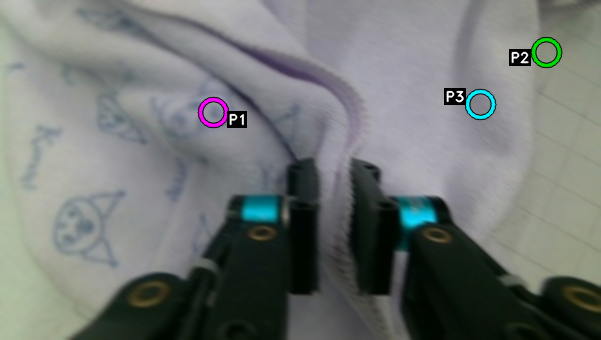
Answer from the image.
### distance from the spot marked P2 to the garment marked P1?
17.1 centimeters.

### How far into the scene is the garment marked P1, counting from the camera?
11.6 centimeters.

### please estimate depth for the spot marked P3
13.6 centimeters.

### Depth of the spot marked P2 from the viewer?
15.8 centimeters.

